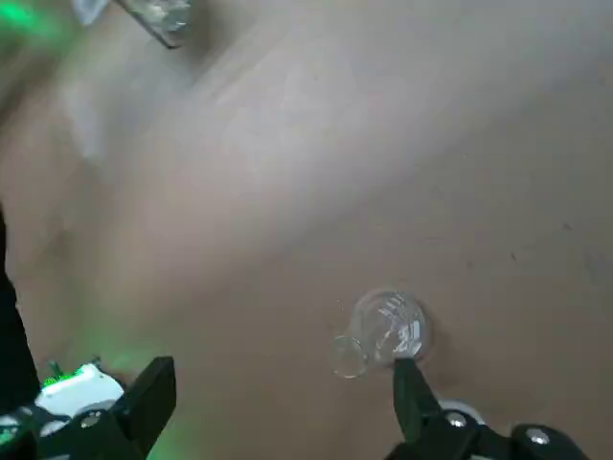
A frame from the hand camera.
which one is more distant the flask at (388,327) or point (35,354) point (35,354)
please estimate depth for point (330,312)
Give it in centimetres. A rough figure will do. around 47 cm
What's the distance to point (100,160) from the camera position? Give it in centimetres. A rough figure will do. around 68 cm
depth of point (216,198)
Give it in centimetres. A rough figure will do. around 56 cm
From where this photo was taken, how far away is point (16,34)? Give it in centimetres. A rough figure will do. around 81 cm
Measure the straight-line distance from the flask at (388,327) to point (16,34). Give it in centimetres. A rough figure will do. around 99 cm
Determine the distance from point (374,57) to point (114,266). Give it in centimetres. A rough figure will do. around 54 cm
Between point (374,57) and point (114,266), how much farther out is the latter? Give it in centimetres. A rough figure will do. around 20 cm
